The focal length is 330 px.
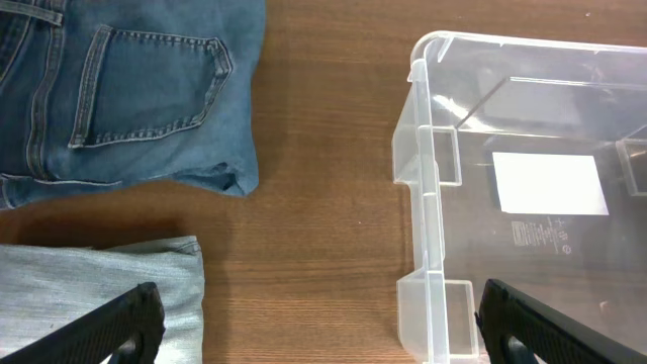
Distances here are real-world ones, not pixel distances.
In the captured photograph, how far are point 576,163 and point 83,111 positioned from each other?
0.540m

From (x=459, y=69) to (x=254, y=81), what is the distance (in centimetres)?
23.1

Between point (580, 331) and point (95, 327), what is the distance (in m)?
0.099

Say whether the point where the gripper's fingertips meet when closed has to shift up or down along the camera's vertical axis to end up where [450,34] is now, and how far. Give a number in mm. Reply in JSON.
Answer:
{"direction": "up", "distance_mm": 150}

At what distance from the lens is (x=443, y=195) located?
1.183 feet

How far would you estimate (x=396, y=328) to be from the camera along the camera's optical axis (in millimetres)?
321

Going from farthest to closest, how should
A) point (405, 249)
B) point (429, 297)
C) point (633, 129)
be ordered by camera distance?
point (633, 129) > point (405, 249) > point (429, 297)

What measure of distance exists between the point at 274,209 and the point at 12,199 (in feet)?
0.821

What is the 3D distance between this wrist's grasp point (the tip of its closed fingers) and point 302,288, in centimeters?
24.2

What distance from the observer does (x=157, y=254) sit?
0.277 m

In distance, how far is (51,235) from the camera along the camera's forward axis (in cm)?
32.3

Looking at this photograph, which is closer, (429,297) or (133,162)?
(429,297)

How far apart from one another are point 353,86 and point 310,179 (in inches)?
5.17

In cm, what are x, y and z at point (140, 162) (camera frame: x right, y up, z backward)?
(-17.7, 1.9, -31.1)

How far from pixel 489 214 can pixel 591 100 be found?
15.1cm

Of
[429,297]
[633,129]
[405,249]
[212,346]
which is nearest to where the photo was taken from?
[429,297]

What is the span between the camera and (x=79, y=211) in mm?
331

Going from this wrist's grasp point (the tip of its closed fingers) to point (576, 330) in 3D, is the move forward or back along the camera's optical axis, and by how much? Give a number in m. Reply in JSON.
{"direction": "back", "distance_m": 0.030}

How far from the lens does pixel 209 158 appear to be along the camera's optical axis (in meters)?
0.300

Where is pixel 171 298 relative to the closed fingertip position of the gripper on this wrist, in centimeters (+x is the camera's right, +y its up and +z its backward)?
(-12.8, -6.4, -17.7)

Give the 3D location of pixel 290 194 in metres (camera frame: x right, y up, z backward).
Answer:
(-0.038, -0.013, -0.354)

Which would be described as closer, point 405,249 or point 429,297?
point 429,297

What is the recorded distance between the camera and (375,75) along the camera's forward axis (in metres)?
0.410

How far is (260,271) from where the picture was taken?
327 millimetres

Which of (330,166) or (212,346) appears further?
(330,166)

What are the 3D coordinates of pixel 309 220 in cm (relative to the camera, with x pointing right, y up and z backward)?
(-1.7, -4.1, -34.7)

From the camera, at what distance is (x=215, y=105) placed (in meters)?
0.316
